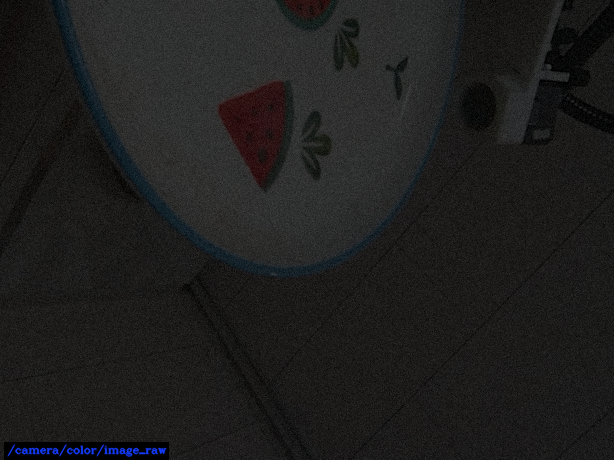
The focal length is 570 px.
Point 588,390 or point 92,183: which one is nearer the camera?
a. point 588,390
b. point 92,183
b.
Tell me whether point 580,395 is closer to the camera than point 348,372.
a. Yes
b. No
a.
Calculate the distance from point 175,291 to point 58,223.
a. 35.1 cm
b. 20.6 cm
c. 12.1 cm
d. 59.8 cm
a.
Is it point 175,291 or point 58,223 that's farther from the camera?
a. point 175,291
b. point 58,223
a.
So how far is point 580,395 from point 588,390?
0.9 cm
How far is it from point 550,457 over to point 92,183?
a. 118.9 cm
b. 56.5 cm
b.
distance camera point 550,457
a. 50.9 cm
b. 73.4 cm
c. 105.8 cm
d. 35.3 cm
b.
